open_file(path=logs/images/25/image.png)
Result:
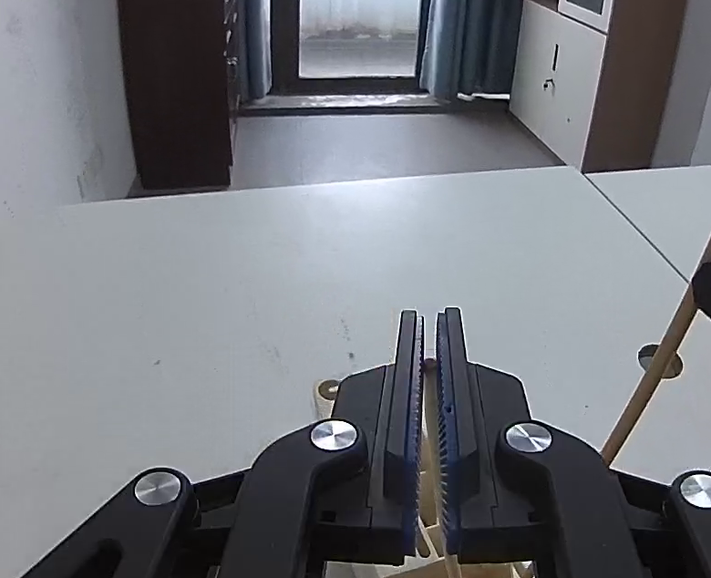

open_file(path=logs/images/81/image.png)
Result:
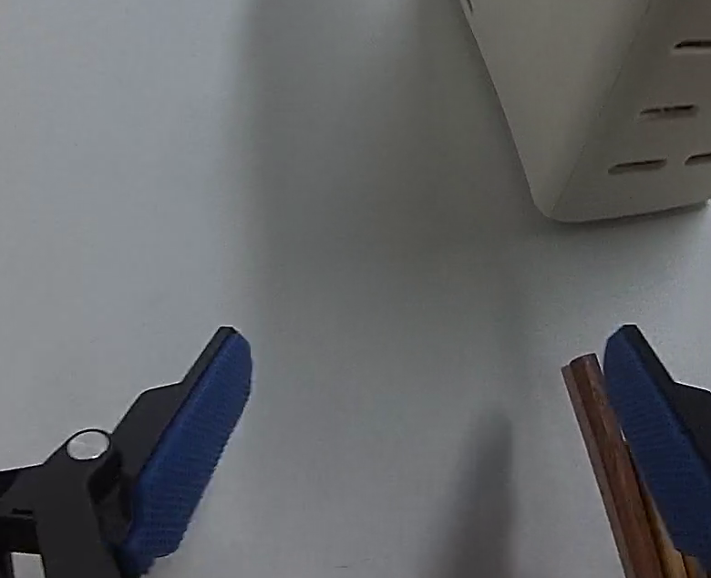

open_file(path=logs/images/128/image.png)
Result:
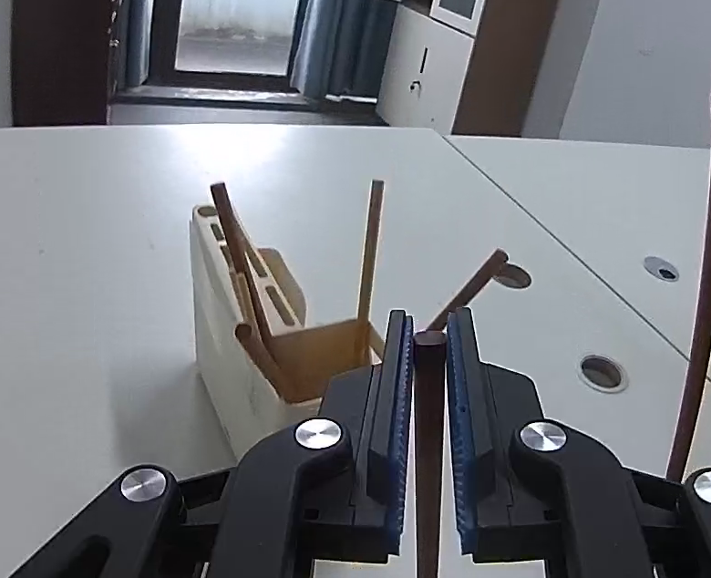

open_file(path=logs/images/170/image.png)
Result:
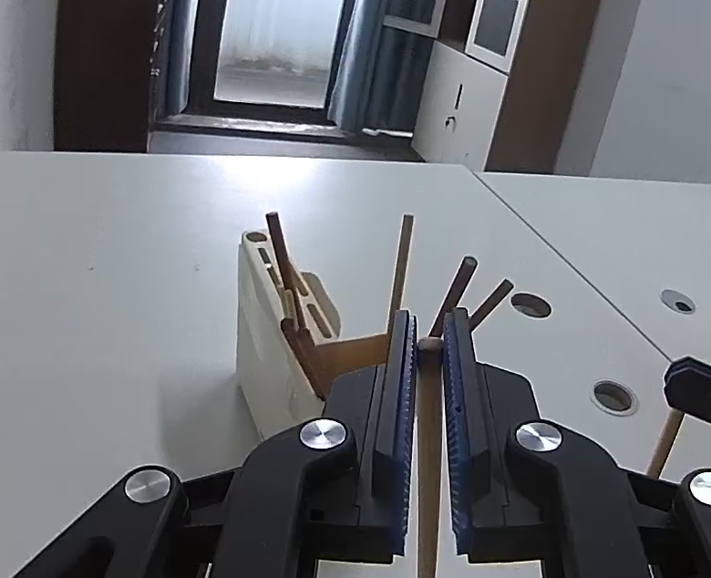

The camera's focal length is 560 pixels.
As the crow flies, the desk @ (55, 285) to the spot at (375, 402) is 57 centimeters.
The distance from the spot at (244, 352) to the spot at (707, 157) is 254 centimeters.
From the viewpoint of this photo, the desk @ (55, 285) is 56 centimeters away.
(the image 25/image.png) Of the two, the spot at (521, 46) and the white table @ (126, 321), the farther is the spot at (521, 46).
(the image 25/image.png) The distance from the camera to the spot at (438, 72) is 253 centimeters.
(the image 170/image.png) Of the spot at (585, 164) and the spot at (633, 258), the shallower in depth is the spot at (633, 258).
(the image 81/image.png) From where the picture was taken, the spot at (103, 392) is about 14 centimeters away.
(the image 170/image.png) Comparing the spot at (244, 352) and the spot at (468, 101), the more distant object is the spot at (468, 101).
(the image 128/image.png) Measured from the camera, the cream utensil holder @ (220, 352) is 35 centimeters away.
